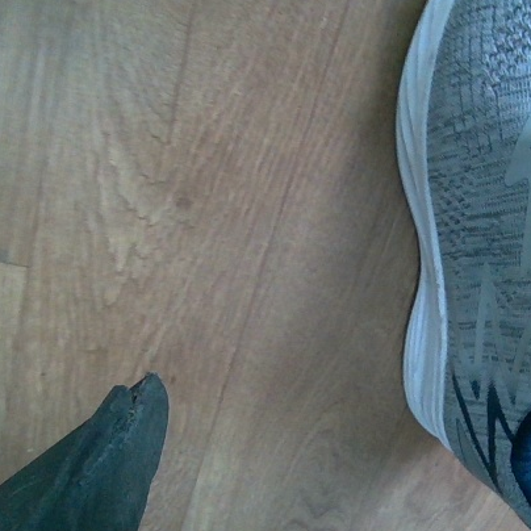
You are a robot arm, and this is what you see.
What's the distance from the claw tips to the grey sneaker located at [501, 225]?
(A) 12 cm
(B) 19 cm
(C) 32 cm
A
